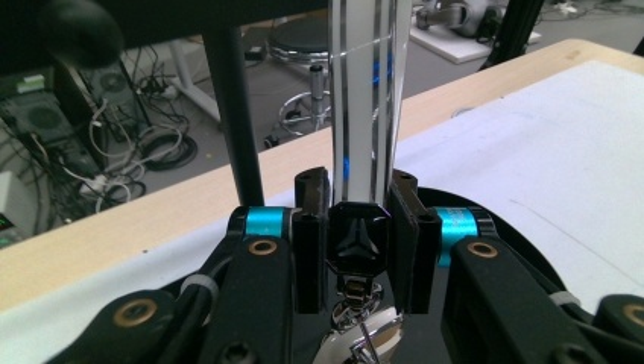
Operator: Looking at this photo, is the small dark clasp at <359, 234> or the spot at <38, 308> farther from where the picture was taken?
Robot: the spot at <38, 308>
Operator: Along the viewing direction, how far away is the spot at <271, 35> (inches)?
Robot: 41.5 in
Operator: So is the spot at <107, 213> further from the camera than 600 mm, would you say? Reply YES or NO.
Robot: NO
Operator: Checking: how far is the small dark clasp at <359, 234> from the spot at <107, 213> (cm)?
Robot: 28.6 cm
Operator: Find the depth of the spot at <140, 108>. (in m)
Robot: 1.426 m
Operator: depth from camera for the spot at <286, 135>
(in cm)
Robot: 145.7 cm
